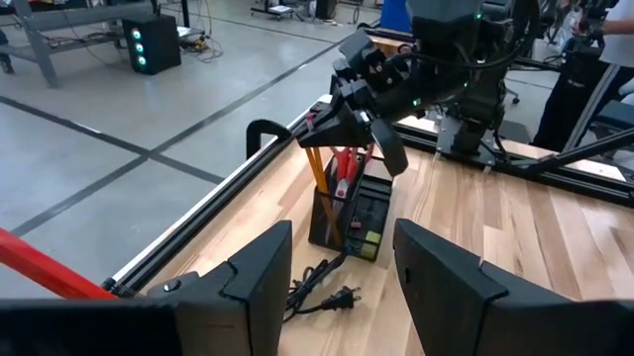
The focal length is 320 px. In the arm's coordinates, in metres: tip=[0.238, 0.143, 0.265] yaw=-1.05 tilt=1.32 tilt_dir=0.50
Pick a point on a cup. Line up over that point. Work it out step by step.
Cup: pixel (324, 202)
Spot straight below the gripper: below the image
Offset right in the image ~ 0.013 m
Offset up in the image ~ 0.264 m
Image right, in the arm's axes = (cos(yaw), sin(yaw)) = (cos(-1.05), sin(-1.05)) = (0.498, -0.867)
Image up, in the arm's axes = (-sin(yaw), cos(yaw)) = (0.867, 0.498)
Move = offset right * image right + offset up * image up = 0.013 * (0.498, -0.867) + 0.264 * (0.867, 0.498) = (0.235, 0.120) m
New position = tip + move = (0.238, 0.143) + (0.235, 0.120) = (0.473, 0.263) m
Length of the move = sqrt(0.235**2 + 0.120**2) = 0.264 m
Already lined up (within 0.02 m)? 0.264 >= 0.02, so no
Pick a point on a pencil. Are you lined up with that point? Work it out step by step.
Pencil: pixel (317, 176)
Spot straight below the gripper: below the image
Offset right in the image ~ 0.000 m
Offset up in the image ~ 0.265 m
Image right, in the arm's axes = (cos(yaw), sin(yaw)) = (cos(-1.05), sin(-1.05)) = (0.498, -0.867)
Image up, in the arm's axes = (-sin(yaw), cos(yaw)) = (0.867, 0.498)
Move = offset right * image right + offset up * image up = 0.000 * (0.498, -0.867) + 0.265 * (0.867, 0.498) = (0.230, 0.132) m
New position = tip + move = (0.238, 0.143) + (0.230, 0.132) = (0.468, 0.275) m
Length of the move = sqrt(0.230**2 + 0.132**2) = 0.265 m
Lined up (within 0.02 m)? 0.265 >= 0.02, so no
